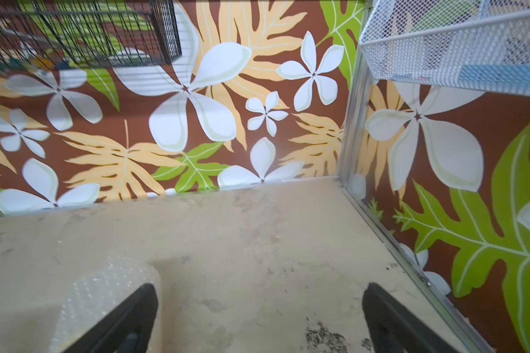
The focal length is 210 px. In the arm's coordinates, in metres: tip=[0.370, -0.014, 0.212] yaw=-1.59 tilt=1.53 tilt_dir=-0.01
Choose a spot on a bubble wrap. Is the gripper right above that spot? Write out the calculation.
Bubble wrap: at (115, 278)
Where the gripper would land: below the picture
Gap right in the picture ≈ -0.163 m
Gap up in the picture ≈ 0.092 m
Picture right, in the arm's axes = (cos(yaw), sin(yaw)) = (cos(-1.59), sin(-1.59)) = (-0.019, -1.000)
Picture up, in the arm's axes = (-sin(yaw), cos(yaw)) = (1.000, -0.019)
Move = gap right × picture right + gap up × picture up = -0.163 × (-0.019, -1.000) + 0.092 × (1.000, -0.019) = (0.095, 0.161) m
Goal = tip + move = (0.370, -0.014) + (0.095, 0.161) = (0.465, 0.147) m
Distance to move = √(0.095² + 0.161²) = 0.187 m
Lined up (within 0.02 m)? 0.187 ≥ 0.02, so no
